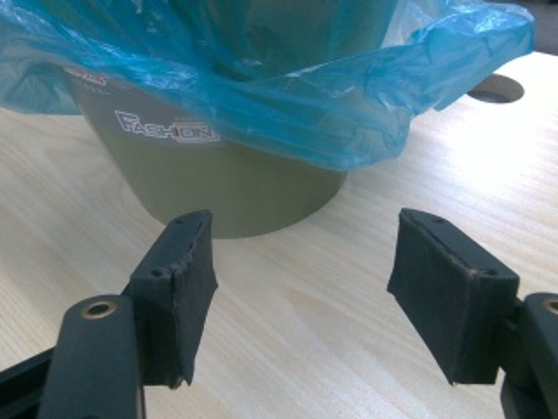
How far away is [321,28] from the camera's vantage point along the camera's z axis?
0.145 metres

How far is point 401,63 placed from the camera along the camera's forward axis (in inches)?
6.41

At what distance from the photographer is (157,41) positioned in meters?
0.130

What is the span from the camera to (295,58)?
148 millimetres

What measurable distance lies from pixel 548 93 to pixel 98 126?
1.137 ft

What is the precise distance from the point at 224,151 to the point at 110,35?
2.61 inches

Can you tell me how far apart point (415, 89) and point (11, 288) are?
250mm

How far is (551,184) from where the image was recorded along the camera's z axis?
0.824 ft

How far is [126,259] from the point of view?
0.757 feet

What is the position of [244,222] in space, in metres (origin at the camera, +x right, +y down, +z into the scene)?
(-0.020, 0.008, 0.223)

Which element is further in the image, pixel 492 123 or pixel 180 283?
pixel 492 123

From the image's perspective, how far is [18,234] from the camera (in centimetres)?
24.9

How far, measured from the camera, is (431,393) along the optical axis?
172 millimetres

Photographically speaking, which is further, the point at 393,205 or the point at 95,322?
the point at 393,205

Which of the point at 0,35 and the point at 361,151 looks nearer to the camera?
the point at 0,35

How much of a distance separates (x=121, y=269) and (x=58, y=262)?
4.3 cm

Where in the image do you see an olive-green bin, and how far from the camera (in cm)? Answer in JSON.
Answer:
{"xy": [232, 184], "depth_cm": 19.6}

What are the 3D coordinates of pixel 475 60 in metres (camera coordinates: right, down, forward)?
(0.093, -0.071, 0.181)

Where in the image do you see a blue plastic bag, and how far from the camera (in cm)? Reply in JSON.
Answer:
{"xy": [293, 96], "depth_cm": 14.5}
